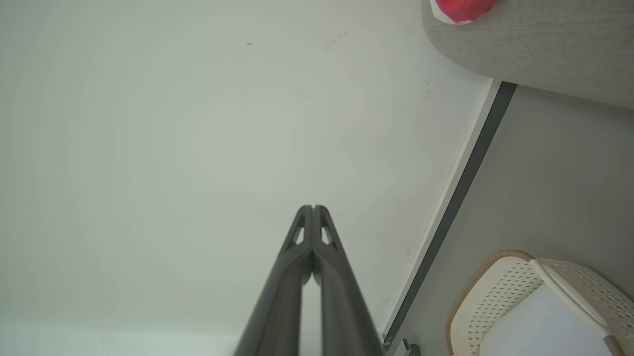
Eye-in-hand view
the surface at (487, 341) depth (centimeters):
49
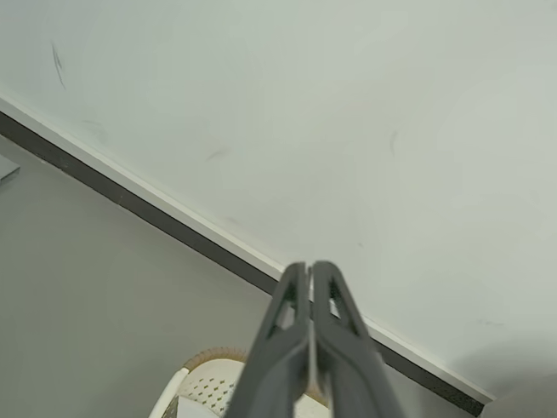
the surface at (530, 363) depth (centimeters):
74
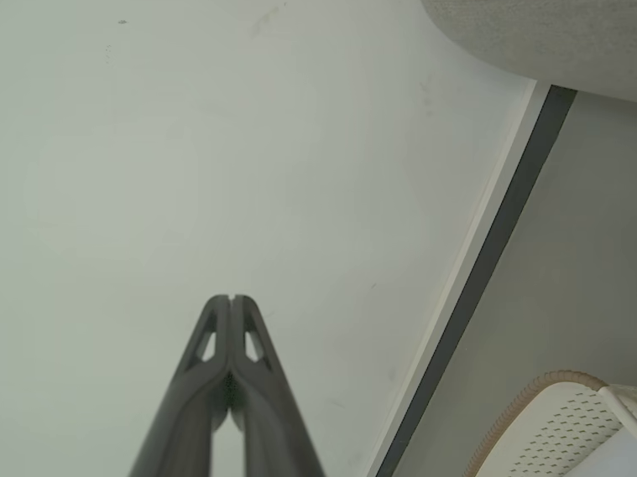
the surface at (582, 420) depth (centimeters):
47
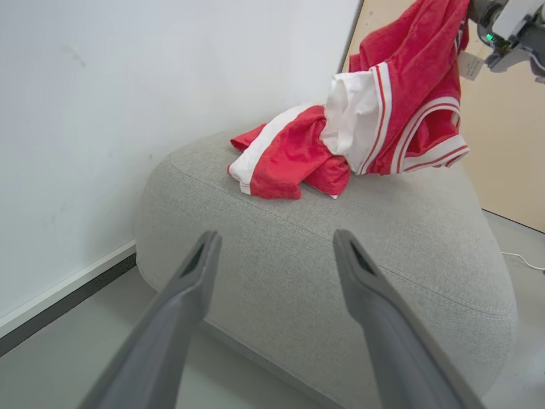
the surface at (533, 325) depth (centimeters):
76
